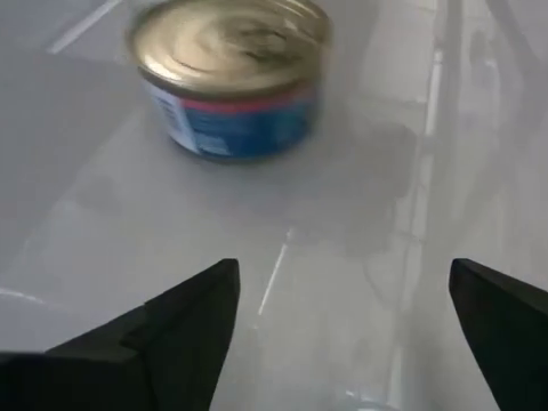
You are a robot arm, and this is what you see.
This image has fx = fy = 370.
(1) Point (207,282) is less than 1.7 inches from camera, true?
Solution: no
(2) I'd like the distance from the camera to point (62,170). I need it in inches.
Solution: about 7.2 inches
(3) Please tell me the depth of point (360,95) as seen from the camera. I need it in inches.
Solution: about 8.0 inches
